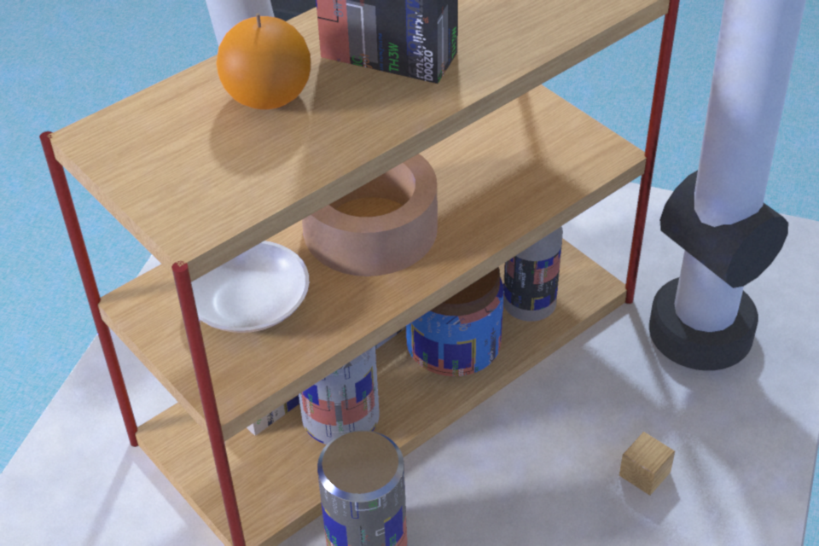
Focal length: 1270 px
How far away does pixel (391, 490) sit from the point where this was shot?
94.8 centimeters

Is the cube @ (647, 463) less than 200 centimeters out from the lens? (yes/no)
yes

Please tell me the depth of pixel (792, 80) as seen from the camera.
274.8 centimeters

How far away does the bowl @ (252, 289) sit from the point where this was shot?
99.7 centimeters

